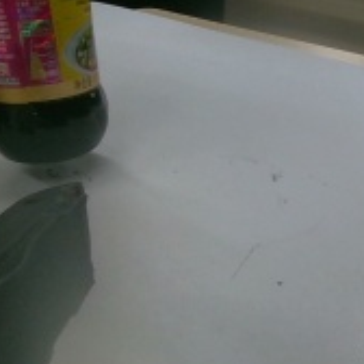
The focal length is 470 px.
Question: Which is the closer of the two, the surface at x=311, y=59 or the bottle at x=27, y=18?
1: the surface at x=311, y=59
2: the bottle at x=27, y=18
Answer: 2: the bottle at x=27, y=18

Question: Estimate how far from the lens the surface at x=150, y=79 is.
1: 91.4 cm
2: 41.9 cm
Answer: 2: 41.9 cm

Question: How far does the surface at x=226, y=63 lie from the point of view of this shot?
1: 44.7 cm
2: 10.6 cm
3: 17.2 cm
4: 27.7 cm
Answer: 1: 44.7 cm

